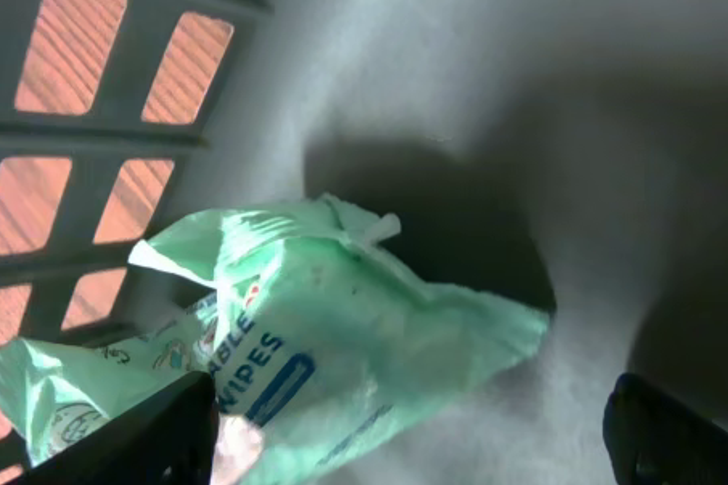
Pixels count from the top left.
The up/down move of the end effector in its own frame that lines it up with the teal packet at 355,346 is 10 mm up.
In the left-right direction, the teal packet at 355,346 is displaced from the claw by 8 mm to the left.
